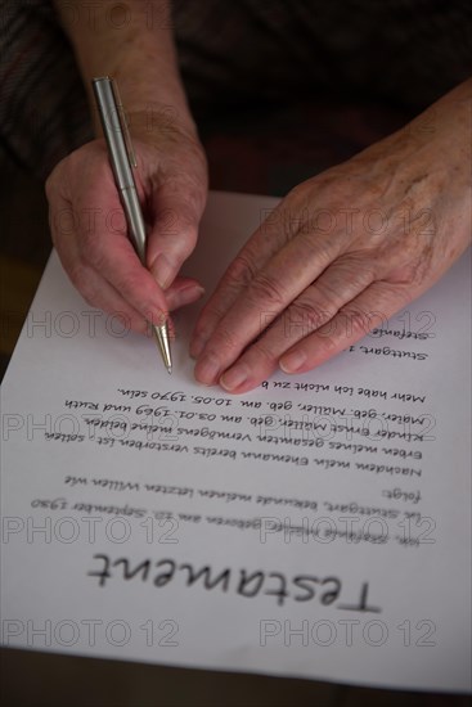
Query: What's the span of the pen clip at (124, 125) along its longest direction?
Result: 3.8 centimeters
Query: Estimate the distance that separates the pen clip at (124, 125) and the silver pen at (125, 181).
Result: 2.3 centimeters
